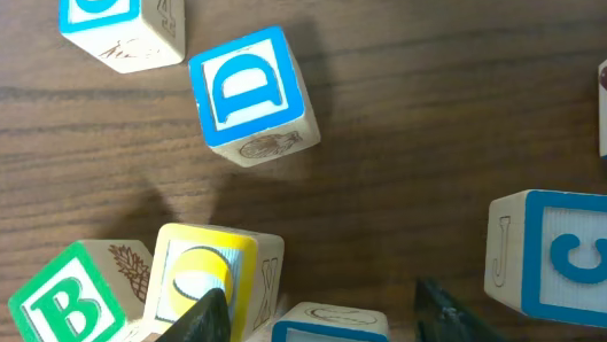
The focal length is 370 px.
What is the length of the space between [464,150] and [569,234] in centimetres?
4.5

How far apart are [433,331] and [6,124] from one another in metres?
0.182

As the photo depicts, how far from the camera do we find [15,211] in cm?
15.1

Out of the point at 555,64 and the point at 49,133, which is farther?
the point at 49,133

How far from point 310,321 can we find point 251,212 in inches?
2.03

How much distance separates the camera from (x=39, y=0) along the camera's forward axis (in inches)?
6.57

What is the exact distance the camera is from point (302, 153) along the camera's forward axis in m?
0.131

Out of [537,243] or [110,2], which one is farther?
[110,2]

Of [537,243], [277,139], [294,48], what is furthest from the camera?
[294,48]

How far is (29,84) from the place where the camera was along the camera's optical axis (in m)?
0.160

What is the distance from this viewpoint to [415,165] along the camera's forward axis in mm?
123

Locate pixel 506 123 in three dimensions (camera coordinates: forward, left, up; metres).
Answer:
(0.120, -0.066, 0.015)

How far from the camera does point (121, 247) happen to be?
12.2 centimetres

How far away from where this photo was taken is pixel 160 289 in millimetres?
98

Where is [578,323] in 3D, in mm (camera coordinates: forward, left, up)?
(79, -61, -33)

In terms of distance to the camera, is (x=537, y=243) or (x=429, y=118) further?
(x=429, y=118)

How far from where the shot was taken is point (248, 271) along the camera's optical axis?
0.094 meters

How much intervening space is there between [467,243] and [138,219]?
0.381 ft

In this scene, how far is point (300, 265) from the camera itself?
125 mm

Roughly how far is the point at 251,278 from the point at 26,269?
0.108 m

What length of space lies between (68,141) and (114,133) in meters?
0.021

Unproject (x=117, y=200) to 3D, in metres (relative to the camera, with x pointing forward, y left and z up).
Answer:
(0.143, 0.071, -0.011)

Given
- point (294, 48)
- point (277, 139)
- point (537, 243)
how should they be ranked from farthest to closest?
point (294, 48), point (277, 139), point (537, 243)
